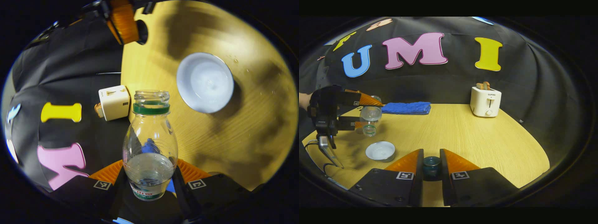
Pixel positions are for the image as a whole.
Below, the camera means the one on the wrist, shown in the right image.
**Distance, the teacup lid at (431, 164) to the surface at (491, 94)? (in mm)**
415 mm

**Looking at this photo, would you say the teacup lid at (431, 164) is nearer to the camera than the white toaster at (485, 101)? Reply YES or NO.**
YES

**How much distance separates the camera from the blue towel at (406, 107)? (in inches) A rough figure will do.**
21 in

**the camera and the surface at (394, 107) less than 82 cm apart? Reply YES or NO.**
YES

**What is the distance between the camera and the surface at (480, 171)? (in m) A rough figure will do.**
0.07 m

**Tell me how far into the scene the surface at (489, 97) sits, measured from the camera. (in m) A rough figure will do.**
0.41 m

